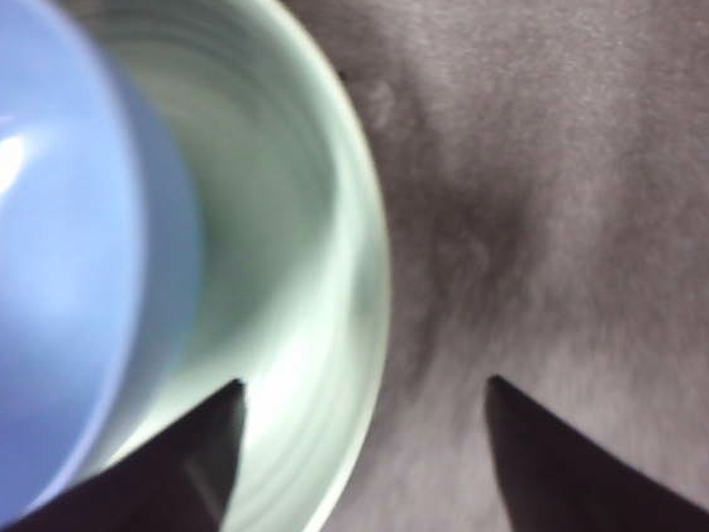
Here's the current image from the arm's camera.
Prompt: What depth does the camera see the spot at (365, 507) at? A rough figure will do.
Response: 17 centimetres

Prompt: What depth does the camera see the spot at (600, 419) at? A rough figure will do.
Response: 15 centimetres

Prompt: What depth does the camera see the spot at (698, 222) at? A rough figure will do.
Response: 14 centimetres

